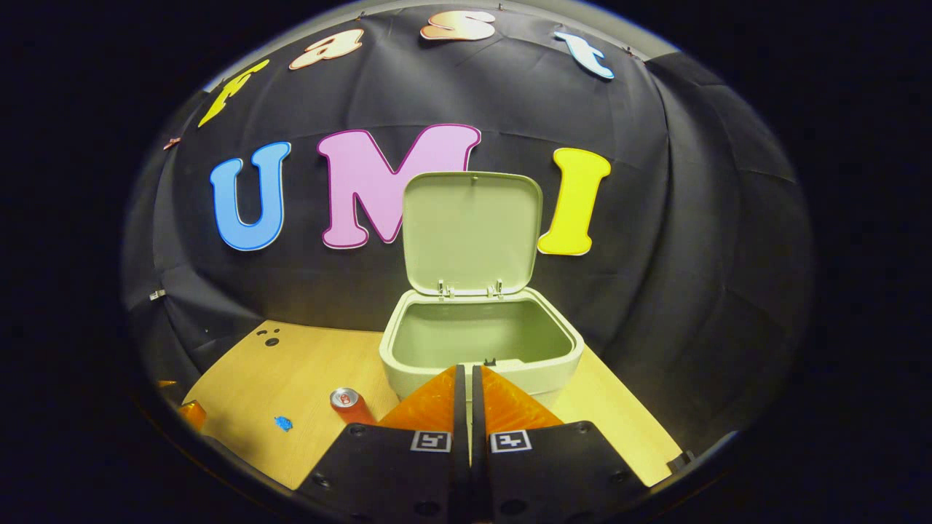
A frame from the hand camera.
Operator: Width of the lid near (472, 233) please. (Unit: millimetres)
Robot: 189
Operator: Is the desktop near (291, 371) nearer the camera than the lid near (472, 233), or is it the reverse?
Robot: lid
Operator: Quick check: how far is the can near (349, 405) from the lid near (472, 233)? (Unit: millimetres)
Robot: 351
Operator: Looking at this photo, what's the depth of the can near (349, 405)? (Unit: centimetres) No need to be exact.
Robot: 27
